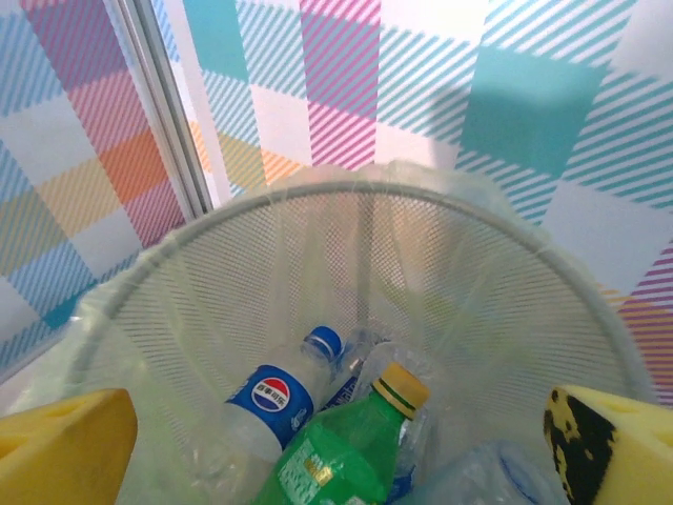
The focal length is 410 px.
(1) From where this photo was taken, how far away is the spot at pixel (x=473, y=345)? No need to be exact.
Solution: 307 millimeters
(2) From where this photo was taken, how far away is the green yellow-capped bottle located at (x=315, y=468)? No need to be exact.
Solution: 225 millimeters
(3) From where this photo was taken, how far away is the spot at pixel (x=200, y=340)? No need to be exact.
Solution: 279 millimeters
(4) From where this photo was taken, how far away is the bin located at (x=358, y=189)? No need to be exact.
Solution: 287 millimeters
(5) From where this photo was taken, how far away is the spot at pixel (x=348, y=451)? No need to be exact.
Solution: 229 millimeters
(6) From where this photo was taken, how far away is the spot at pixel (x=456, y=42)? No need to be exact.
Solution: 317 millimeters
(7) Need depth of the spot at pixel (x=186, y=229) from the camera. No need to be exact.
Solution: 256 millimeters
